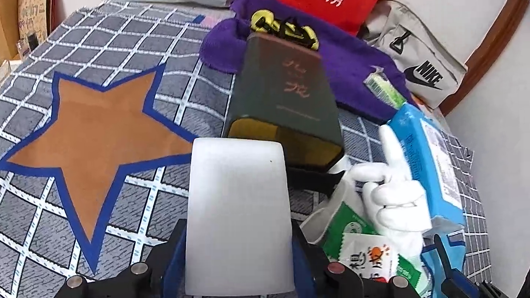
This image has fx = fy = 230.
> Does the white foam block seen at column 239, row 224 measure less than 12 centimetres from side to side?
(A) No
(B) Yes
(B)
